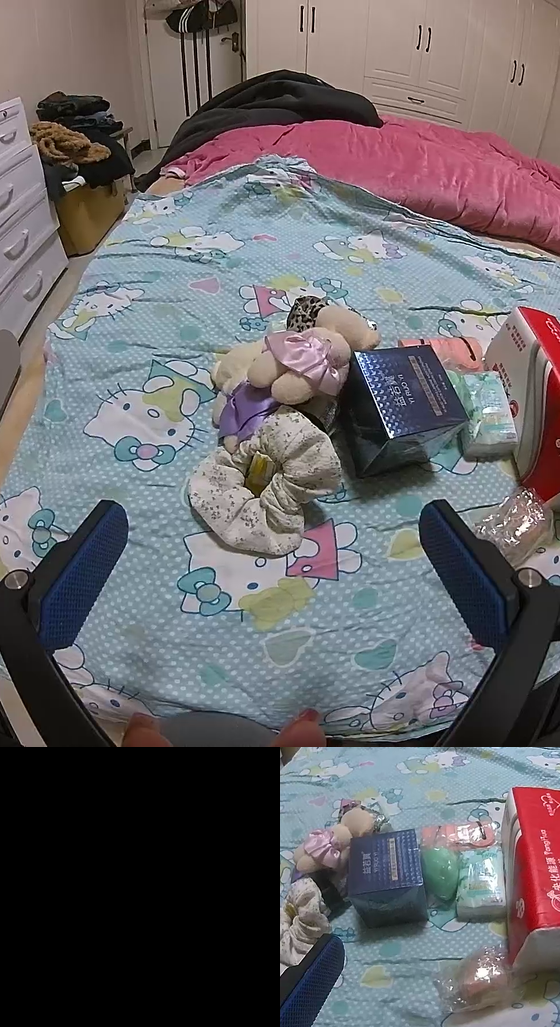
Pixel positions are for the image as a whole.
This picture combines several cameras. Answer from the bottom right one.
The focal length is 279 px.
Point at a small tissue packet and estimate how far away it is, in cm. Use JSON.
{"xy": [482, 883], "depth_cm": 29.0}
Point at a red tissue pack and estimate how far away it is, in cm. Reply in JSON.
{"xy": [551, 872], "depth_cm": 21.7}
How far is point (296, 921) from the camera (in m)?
0.249
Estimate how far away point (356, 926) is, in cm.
28.9
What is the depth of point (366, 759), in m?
0.508
